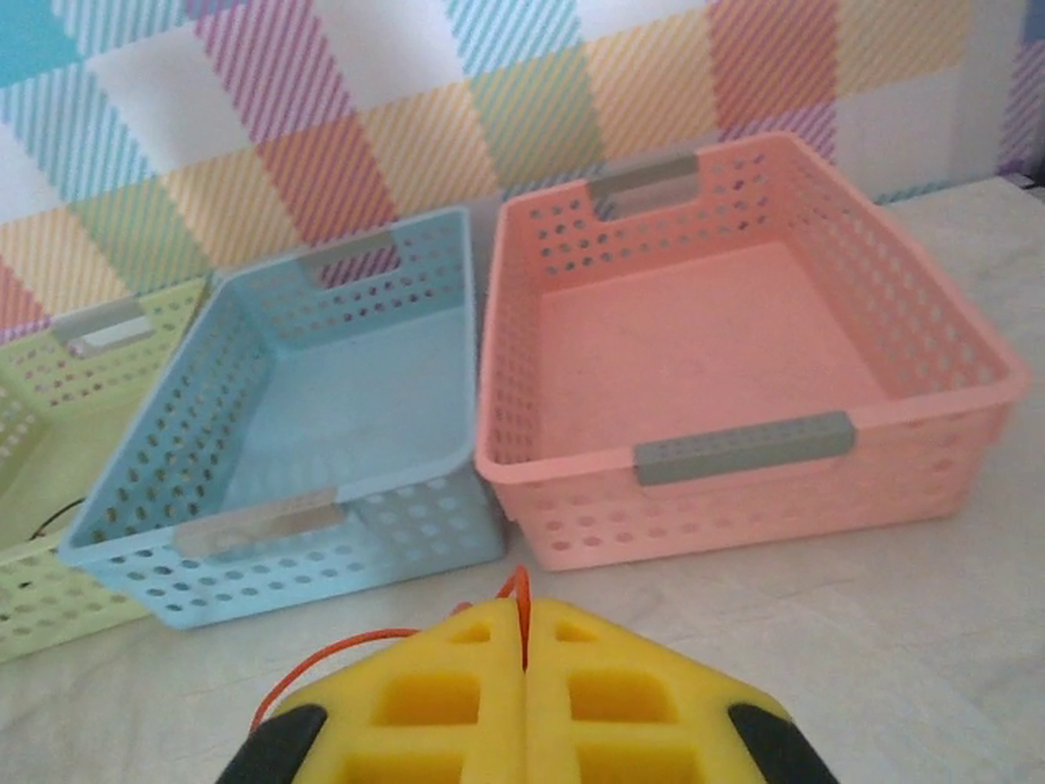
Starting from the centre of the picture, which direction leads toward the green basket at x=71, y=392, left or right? left
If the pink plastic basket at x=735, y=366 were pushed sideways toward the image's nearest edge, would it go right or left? right
